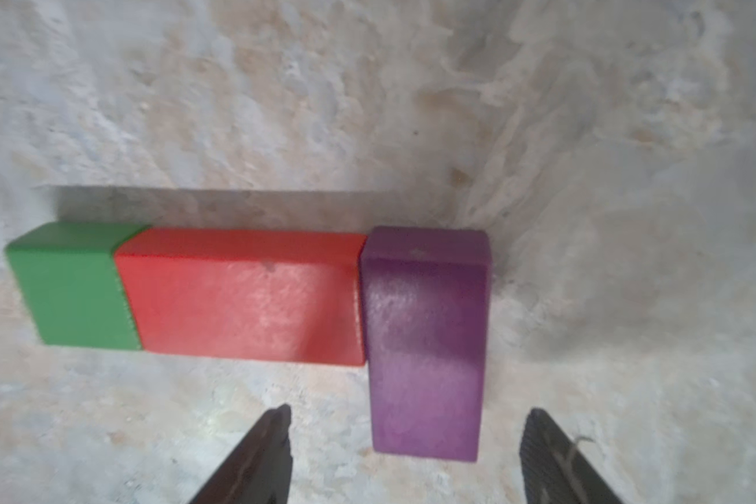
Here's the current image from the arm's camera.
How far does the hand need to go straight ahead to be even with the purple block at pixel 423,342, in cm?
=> 0.7 centimeters
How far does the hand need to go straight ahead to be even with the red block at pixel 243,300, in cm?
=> 1.4 centimeters
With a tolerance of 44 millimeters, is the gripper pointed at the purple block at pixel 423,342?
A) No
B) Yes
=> B
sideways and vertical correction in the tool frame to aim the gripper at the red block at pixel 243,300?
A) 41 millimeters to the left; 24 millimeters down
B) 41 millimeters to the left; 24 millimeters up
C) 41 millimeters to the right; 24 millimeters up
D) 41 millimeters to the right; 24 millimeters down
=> B
